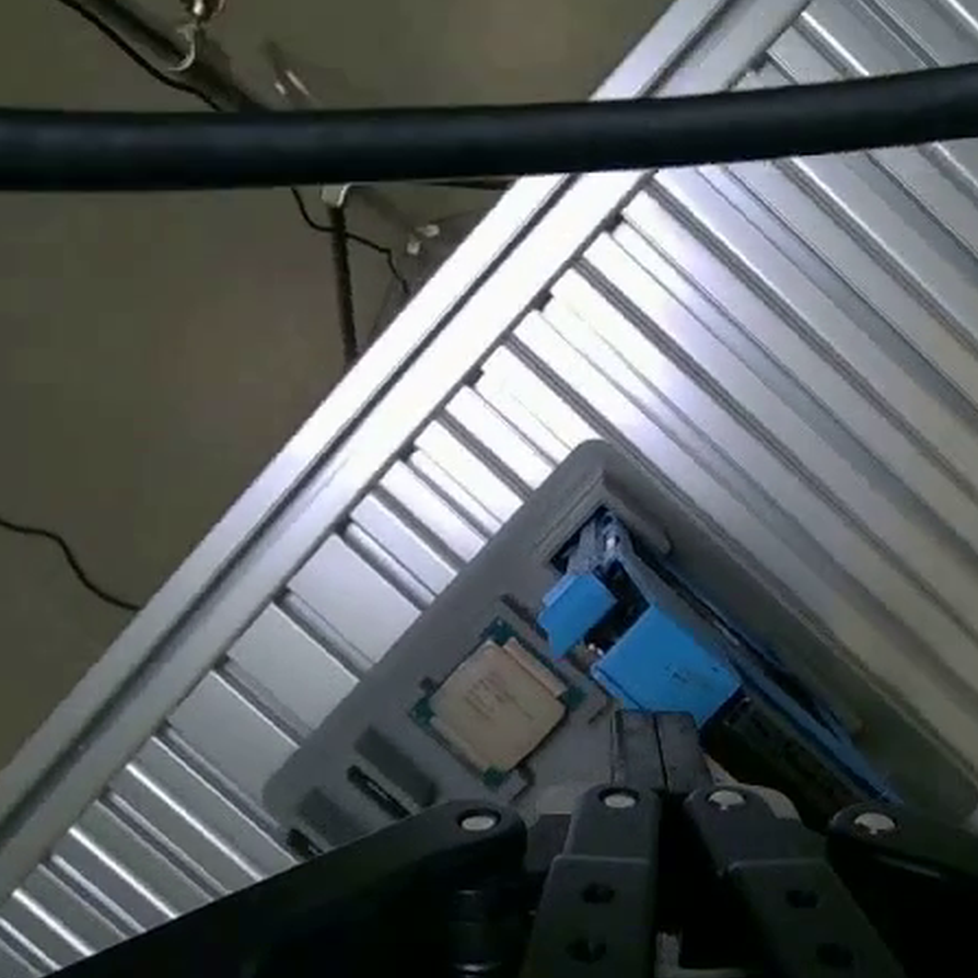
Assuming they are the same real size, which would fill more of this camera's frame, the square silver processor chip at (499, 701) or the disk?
The disk

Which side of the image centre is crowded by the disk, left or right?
Right

